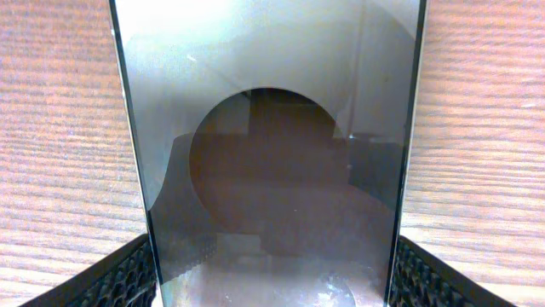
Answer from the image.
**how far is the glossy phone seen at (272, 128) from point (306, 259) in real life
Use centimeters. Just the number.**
4.4

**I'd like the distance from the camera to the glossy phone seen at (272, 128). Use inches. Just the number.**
3.1

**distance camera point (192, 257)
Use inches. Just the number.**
3.5

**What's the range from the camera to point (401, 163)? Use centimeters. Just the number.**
8.0

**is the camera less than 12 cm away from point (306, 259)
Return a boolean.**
True

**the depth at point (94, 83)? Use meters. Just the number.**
0.116

